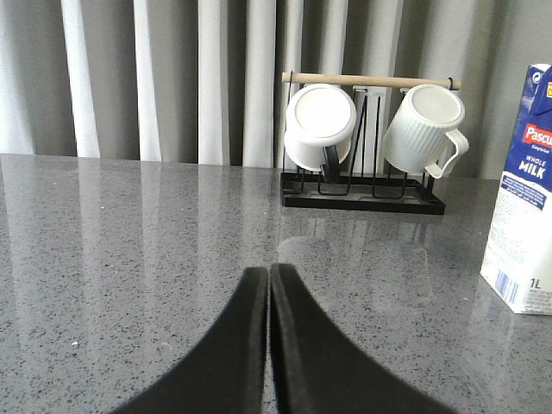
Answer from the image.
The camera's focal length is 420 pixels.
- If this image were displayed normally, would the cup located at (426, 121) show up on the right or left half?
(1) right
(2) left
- 1
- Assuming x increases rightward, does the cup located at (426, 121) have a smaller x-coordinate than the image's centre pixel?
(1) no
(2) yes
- 1
